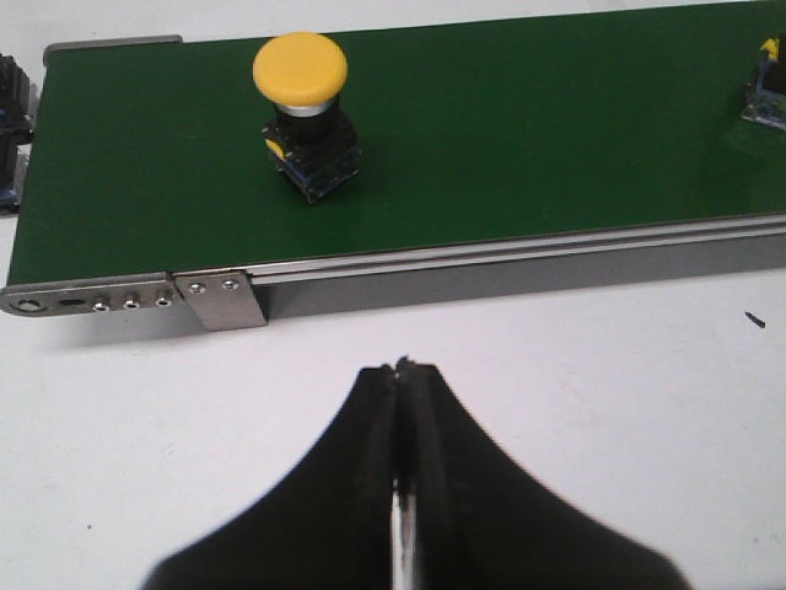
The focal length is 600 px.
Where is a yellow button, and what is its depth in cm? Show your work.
Location: (299, 66)
Edges: (253, 69), (346, 69)
Apparent size = 346 - 253 = 93 px
Physical size ≈ 3.8 cm
Depth = focal length * physical size / apparent size = 600 * 3.8 / 93 = 24.5 cm
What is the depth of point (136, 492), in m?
0.310
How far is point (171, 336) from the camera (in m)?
0.349
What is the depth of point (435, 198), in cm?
31.0
